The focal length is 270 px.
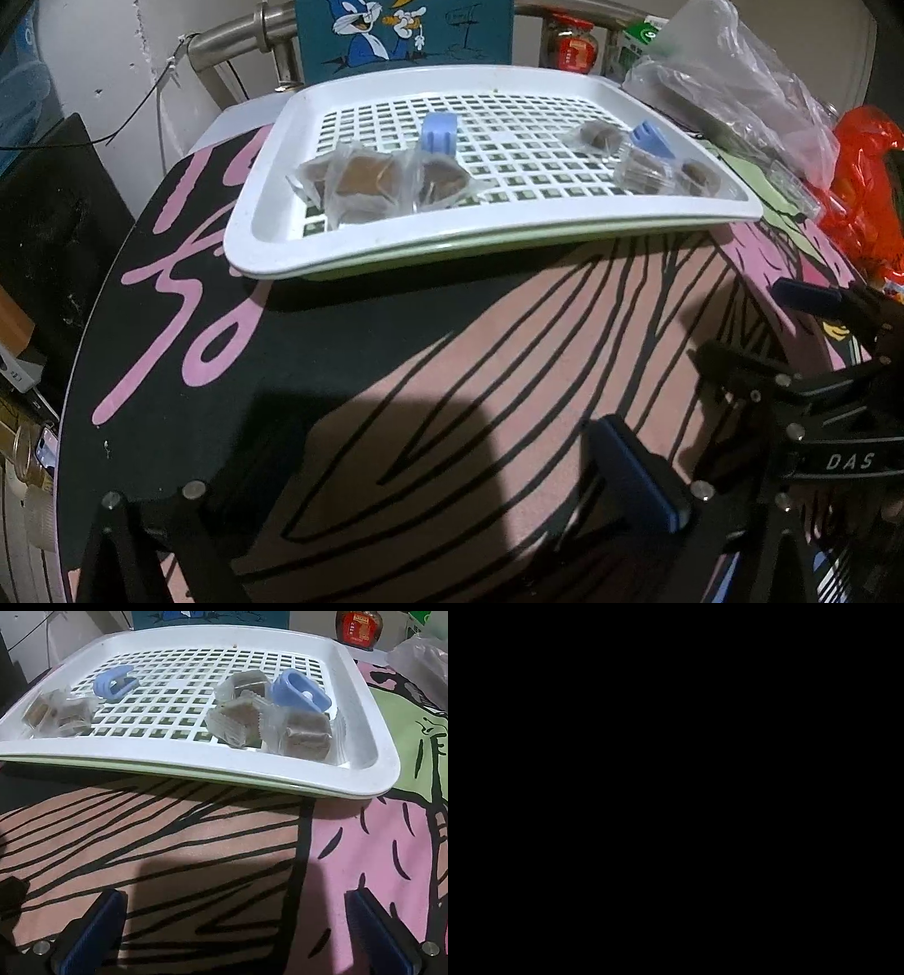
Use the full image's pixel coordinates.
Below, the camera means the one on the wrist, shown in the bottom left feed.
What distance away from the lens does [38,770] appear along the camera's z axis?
0.577 feet

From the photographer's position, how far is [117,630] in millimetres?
568

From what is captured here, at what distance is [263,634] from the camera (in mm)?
272

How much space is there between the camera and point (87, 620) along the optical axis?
444mm

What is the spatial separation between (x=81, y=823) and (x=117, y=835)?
0.028 m

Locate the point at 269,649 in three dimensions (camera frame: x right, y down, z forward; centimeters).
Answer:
(5.2, -17.2, 27.9)

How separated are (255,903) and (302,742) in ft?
0.263

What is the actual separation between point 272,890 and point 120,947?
7.3 centimetres

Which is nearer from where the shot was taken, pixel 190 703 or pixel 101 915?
pixel 101 915

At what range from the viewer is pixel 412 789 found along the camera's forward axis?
14.7 centimetres

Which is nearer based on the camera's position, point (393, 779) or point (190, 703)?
point (393, 779)

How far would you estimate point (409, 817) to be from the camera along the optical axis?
5.21 inches

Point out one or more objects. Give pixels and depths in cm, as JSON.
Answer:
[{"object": "red-lidded jar", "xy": [357, 620], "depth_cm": 32.5}, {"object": "white perforated tray", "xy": [375, 768], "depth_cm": 11.2}]

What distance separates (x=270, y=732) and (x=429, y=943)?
0.116 metres

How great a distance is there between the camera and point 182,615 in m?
0.359

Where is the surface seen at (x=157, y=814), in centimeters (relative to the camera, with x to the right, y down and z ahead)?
(-3.7, 1.2, 14.2)

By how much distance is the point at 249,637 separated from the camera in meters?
0.277

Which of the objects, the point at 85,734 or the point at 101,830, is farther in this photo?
the point at 85,734
